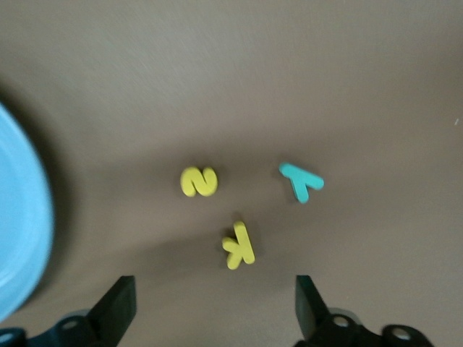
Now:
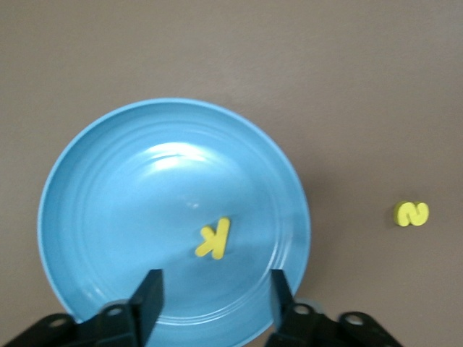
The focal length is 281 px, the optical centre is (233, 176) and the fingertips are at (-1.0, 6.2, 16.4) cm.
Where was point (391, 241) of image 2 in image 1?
[180, 213]
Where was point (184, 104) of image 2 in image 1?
out of view
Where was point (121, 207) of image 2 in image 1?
out of view
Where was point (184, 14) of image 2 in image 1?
out of view
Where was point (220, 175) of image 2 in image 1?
out of view
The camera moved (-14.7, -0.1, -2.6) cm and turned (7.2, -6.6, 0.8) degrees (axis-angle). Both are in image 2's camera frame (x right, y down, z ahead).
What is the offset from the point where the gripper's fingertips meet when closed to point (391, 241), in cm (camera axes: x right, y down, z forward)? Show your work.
In image 1: (180, 213)
Lens distortion: small
Without the rotation = (180, 213) rotated by (-7.2, 6.6, -0.8) degrees = (213, 249)
Shift in x = 213 − 391 = -178 px
Pixels from centre = 213 − 233 = -20 px
Depth = (focal length × move right − pixels from centre × move ahead) ÷ shift = (281 × (-14.7) − (-20) × (-2.6)) ÷ (-178) = (-4130.7 − 52) ÷ (-178) = -4182.7 ÷ (-178) = 23.5 cm
Right of the camera = (x − centre x) × depth ÷ focal length = (391 − 233) × 23.5 ÷ 281 = 13.2 cm
Down from the camera = (y − centre y) × depth ÷ focal length = (241 − 176) × 23.5 ÷ 281 = 5.4 cm
From the fingertips = (right, down, depth) − fingertips = (13.2, 5.4, 23.5) − (-1.0, 6.2, 16.4) = (14.2, -0.8, 7.1) cm
Between the fingers? no
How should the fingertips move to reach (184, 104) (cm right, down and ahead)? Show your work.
In image 1: out of view, so can't triangulate
Depth by eye ≈ 19.6 cm
Right of the camera = (x − centre x) × depth ÷ focal length = (184 − 233) × 19.6 ÷ 281 = -3.4 cm
Down from the camera = (y − centre y) × depth ÷ focal length = (104 − 176) × 19.6 ÷ 281 = -5.0 cm
From the fingertips = (right, down, depth) − fingertips = (-3.4, -5.0, 19.6) − (-1.0, 6.2, 16.4) = (-2.4, -11.2, 3.2) cm
Between the fingers? no
